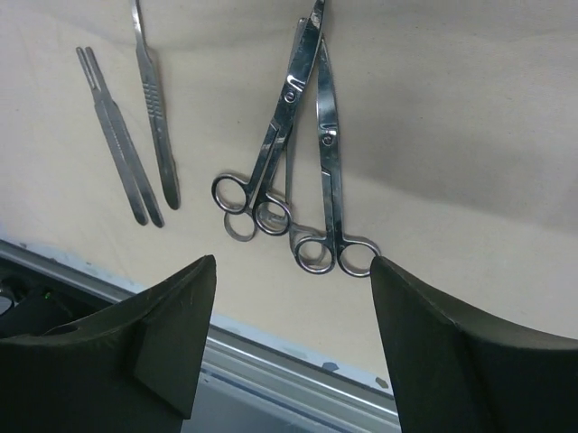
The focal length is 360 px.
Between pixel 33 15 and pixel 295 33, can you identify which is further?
pixel 33 15

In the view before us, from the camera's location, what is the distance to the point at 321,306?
0.25 meters

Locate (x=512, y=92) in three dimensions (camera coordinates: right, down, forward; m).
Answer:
(0.087, -0.052, 0.141)

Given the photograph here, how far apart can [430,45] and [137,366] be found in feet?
0.49

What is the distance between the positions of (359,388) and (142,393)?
0.844 ft

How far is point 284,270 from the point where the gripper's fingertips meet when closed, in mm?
99

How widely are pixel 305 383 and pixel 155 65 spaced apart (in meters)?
0.28

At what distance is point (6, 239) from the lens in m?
0.38

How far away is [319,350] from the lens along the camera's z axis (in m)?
0.28

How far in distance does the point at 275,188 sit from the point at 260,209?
0.065 ft

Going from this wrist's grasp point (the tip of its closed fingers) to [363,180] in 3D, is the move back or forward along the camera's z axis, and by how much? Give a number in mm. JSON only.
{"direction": "forward", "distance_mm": 38}

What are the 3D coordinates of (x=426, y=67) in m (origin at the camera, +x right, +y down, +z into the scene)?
(0.054, -0.065, 0.147)

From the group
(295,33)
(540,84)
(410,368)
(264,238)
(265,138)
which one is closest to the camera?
(410,368)

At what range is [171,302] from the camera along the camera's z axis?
0.313 ft

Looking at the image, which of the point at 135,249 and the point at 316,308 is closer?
the point at 316,308

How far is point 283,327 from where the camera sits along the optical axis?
0.935 feet

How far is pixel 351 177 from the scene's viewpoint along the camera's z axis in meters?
0.19

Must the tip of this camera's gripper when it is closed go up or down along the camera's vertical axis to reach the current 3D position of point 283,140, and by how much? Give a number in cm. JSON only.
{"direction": "up", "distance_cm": 6.1}

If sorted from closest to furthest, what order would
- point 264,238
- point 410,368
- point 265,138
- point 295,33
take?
point 410,368 < point 295,33 < point 265,138 < point 264,238

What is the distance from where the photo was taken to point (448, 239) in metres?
0.19

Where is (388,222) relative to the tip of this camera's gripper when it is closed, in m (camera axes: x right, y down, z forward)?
(0.052, -0.018, 0.046)

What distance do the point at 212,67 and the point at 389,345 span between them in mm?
156

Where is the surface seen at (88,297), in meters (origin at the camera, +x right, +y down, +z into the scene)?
(-0.216, 0.078, 0.367)

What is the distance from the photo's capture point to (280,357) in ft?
1.04

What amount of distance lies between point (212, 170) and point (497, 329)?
0.18 m

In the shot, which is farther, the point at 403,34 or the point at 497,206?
the point at 497,206

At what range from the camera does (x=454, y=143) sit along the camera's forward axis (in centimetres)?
16.0
